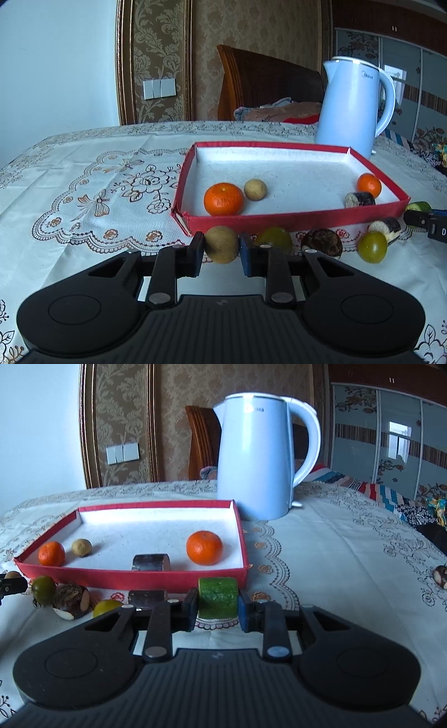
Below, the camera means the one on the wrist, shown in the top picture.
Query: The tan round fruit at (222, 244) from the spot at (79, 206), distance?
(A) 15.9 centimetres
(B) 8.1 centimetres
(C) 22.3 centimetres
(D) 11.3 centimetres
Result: C
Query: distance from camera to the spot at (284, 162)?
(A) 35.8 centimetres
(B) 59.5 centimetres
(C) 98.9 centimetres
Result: A
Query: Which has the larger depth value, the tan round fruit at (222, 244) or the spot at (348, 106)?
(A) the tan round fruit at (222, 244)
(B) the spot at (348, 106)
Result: B
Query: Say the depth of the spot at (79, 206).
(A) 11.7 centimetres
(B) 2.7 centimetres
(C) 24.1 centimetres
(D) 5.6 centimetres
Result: C
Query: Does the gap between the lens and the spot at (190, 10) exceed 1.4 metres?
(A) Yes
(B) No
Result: B
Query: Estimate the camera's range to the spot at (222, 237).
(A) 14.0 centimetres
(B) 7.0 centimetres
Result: A
